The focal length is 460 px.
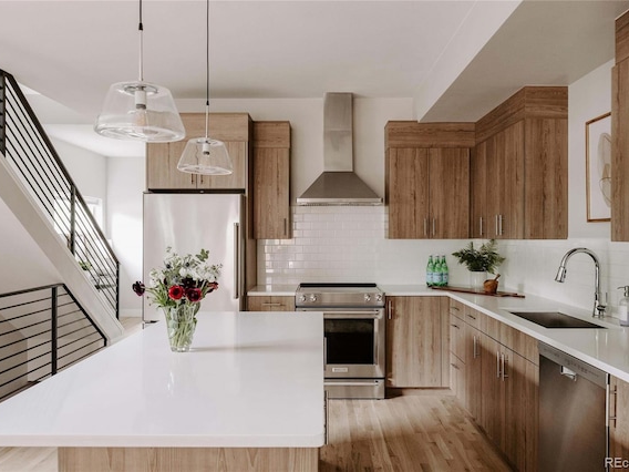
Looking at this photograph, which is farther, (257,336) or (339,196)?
(339,196)

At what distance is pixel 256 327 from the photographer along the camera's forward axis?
9.06ft

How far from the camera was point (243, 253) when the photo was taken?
13.9 ft

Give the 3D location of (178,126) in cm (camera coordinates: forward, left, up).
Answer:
(176, 51, 41)

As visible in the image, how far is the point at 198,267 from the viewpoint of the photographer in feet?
7.16

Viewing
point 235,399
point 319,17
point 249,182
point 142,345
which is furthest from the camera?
point 249,182

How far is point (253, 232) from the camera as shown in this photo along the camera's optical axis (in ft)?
14.9

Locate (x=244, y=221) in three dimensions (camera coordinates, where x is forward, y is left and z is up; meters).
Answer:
(4.25, 0.64, 0.14)

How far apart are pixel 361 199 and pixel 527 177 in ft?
5.13

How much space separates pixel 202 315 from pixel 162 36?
78.2 inches

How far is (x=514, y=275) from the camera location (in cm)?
413

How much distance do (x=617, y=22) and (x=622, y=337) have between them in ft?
4.97

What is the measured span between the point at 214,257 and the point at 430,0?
264cm

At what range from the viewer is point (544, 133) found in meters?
3.24

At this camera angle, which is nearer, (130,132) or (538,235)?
(130,132)

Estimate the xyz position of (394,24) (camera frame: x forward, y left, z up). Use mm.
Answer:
(3099, -538, 1413)

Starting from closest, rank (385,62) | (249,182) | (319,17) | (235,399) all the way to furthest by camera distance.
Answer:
(235,399)
(319,17)
(385,62)
(249,182)

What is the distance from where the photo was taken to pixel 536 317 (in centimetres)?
295

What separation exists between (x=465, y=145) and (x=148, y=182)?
9.92 feet

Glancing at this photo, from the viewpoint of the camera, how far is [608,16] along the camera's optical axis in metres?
2.14

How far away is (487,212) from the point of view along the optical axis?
4053mm

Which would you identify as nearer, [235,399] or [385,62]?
[235,399]

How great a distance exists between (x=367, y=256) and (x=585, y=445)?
2.96m
